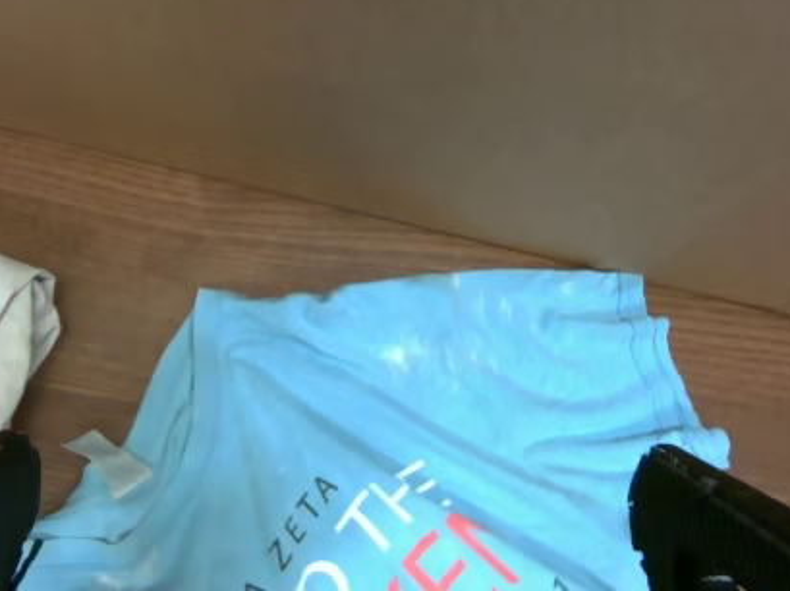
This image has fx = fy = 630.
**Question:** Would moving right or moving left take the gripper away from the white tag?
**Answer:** right

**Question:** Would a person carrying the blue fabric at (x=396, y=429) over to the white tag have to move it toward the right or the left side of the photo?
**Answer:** left

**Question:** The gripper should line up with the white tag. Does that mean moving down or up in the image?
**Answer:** down

